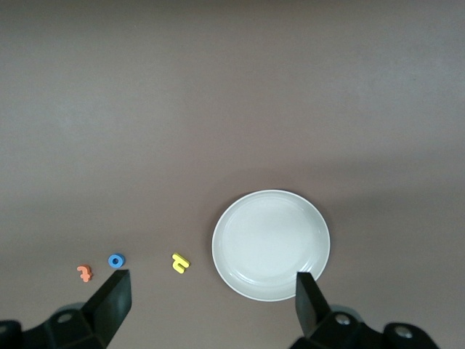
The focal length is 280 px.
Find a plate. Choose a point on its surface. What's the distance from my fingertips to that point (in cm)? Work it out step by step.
Where the fingertips would meet: pixel (215, 278), depth ~ 16.4 cm
Plate: pixel (272, 235), depth ~ 48.8 cm
Forward = object depth - fingertip depth = 48.8 - 16.4 = 32.4 cm
Right of the fingertips ~ 7.6 cm
Down from the fingertips ~ 4.5 cm
Straight-line distance = sqrt(forward**2 + right**2 + down**2) = sqrt(32.4**2 + 7.6**2 + 4.5**2) = 33.6 cm
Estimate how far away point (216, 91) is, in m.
0.452
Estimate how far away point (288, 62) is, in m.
0.445
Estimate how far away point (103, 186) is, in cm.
47.7
